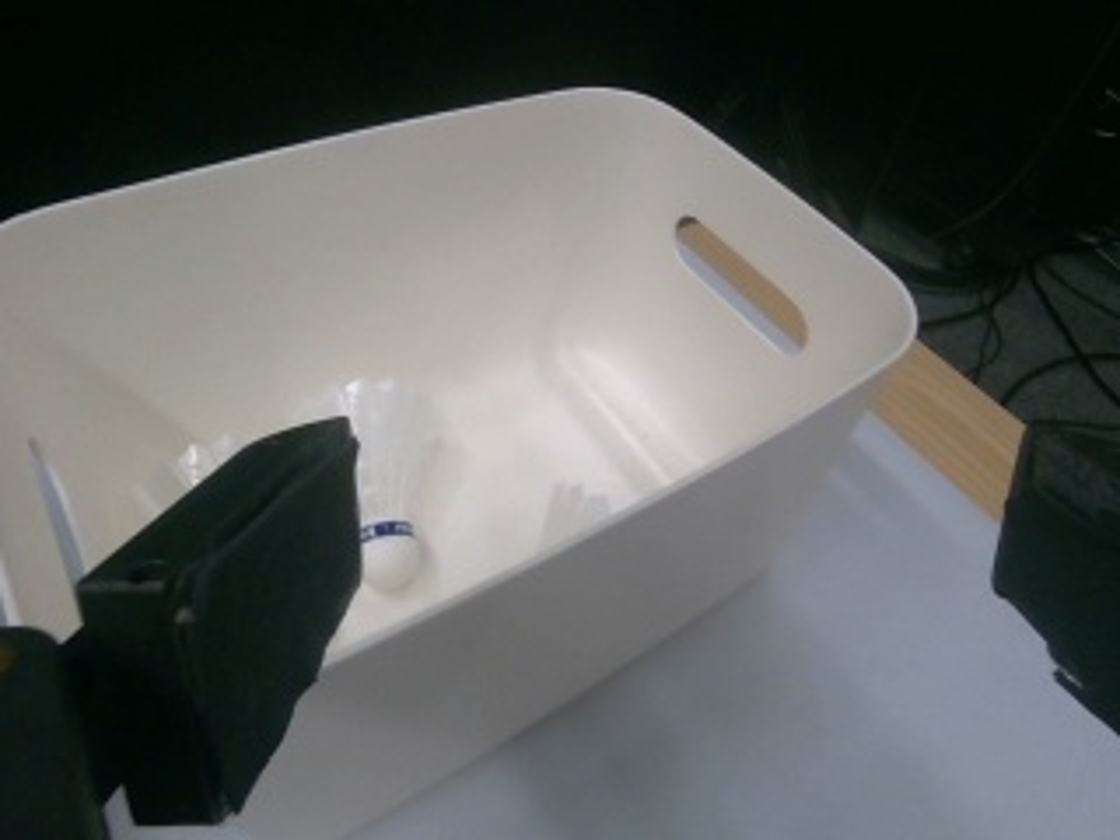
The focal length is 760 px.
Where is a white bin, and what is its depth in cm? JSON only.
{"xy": [439, 253], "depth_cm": 33.3}
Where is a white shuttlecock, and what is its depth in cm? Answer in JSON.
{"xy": [393, 411], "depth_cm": 36.7}
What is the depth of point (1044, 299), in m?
1.566
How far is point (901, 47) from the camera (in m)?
1.255
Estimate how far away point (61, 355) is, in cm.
25.4
